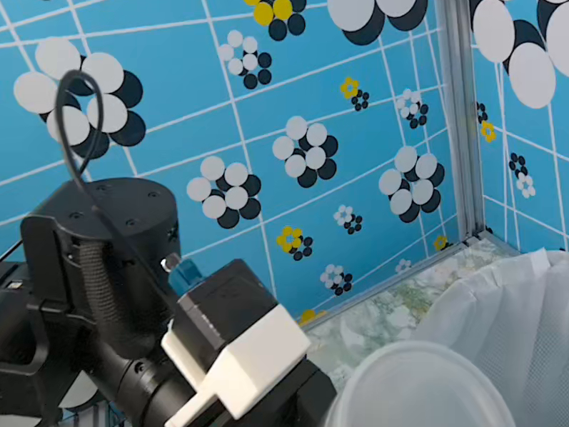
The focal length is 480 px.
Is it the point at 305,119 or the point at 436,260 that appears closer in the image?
the point at 305,119

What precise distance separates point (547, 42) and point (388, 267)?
1.501 ft

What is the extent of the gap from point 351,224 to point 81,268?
63.9 cm

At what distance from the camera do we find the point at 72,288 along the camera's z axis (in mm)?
264

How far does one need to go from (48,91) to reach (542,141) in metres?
0.682

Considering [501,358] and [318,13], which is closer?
[501,358]

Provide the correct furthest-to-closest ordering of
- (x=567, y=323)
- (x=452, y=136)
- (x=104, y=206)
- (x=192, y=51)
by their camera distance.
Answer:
(x=452, y=136), (x=192, y=51), (x=567, y=323), (x=104, y=206)

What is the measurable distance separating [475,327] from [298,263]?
18.96 inches

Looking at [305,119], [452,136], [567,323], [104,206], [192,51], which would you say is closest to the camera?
[104,206]

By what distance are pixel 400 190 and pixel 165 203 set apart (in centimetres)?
65.1

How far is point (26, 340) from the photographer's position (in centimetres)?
28.6

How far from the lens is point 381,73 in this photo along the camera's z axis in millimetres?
764

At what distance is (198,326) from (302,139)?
1.976 ft

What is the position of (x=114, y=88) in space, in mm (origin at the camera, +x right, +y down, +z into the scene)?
(-212, -150, 653)

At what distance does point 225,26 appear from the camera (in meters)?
0.667

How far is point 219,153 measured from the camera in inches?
28.56

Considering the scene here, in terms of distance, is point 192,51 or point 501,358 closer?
point 501,358

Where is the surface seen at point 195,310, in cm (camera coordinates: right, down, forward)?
(-3.1, 3.3, 18.2)

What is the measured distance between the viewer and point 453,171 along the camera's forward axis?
0.874 meters

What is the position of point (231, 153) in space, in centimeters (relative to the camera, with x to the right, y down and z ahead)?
(-7.1, -8.3, 73.1)

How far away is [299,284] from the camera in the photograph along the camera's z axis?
86.0 cm

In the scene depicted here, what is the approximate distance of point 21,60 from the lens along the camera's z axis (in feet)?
2.008

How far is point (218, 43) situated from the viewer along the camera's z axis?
2.200ft
